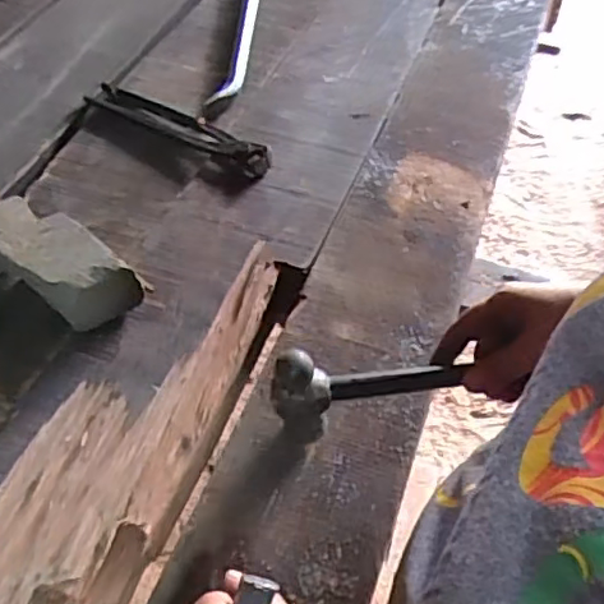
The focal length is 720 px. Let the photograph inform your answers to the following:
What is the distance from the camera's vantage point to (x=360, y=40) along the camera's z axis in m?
0.877

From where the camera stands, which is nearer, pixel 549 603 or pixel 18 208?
pixel 549 603

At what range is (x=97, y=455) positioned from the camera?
52.5cm

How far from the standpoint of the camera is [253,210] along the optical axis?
673 millimetres

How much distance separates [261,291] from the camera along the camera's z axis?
0.616 metres

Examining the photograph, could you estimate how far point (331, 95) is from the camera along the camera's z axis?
0.798 metres

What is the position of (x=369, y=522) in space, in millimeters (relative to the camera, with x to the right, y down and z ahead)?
(47, 151, 491)

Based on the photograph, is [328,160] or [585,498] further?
[328,160]

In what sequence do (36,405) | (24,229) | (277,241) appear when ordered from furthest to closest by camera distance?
(277,241), (24,229), (36,405)

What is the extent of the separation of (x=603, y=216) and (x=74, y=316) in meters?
1.648

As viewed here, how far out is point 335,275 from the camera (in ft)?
2.070

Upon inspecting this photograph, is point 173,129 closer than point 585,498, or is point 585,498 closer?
point 585,498

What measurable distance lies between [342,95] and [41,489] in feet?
1.684

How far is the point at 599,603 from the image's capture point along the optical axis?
0.619 feet

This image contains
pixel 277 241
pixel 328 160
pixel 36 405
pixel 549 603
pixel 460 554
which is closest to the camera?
pixel 549 603

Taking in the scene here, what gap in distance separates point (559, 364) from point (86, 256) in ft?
1.298

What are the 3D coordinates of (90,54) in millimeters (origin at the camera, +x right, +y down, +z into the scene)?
(-246, -289, 854)

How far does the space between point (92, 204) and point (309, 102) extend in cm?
26.3

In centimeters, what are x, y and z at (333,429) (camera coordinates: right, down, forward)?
(2.4, 9.5, 53.4)

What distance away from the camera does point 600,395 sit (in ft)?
0.817

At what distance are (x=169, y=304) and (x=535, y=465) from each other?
0.404 m

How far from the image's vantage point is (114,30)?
881mm

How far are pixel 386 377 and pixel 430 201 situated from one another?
0.871ft
